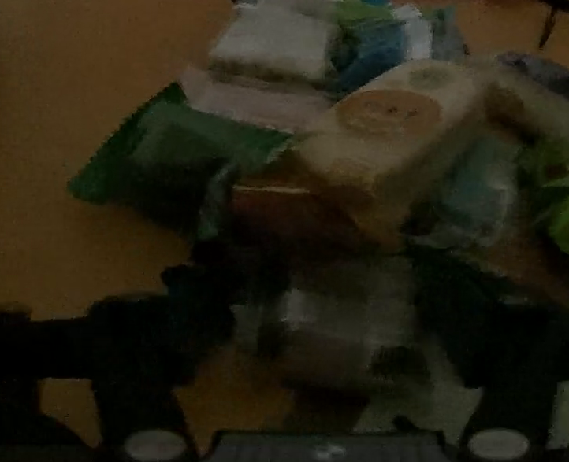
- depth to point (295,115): 8 inches.
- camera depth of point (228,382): 6 inches.
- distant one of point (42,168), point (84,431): Point (42,168).
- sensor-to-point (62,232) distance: 7 inches.
